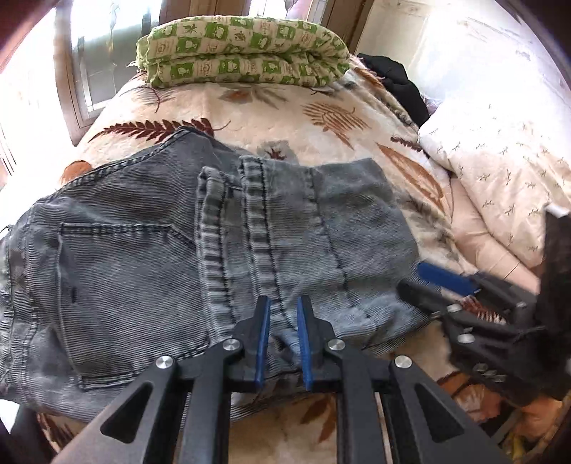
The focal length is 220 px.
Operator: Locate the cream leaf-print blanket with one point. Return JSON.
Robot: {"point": [286, 118]}
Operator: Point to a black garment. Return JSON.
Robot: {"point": [396, 79]}
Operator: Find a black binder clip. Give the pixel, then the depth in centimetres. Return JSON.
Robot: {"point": null, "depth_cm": null}
